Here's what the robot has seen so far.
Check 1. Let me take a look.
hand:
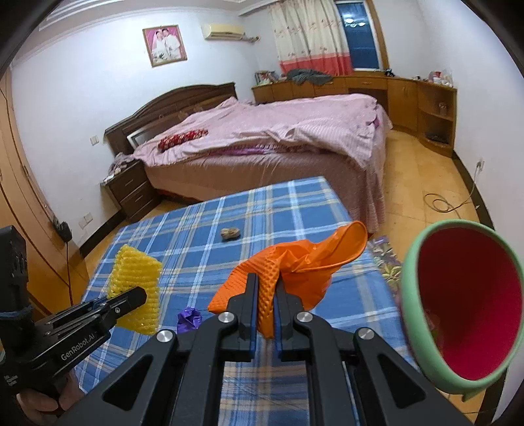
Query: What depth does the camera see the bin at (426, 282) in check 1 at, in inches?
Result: 10.6 inches
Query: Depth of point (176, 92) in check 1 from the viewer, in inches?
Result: 74.1 inches
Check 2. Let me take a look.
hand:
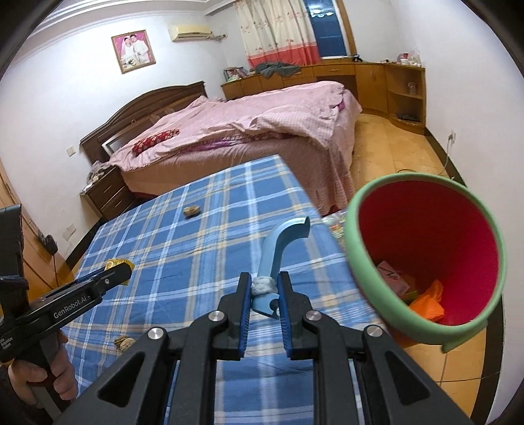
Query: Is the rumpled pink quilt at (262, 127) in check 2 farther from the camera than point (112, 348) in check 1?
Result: Yes
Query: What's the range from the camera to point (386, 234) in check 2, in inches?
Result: 12.3 inches
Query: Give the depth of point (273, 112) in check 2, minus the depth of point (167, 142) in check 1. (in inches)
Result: -26.3 inches
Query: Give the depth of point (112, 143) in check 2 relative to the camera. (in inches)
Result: 61.7 inches
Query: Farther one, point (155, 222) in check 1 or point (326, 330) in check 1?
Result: Point (155, 222) in check 1
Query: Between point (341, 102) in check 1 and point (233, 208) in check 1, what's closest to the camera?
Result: Point (233, 208) in check 1
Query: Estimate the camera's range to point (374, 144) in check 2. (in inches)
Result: 60.9 inches
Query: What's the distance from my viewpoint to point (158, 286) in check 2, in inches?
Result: 9.8 inches
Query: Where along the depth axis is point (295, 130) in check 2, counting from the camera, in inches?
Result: 28.0 inches
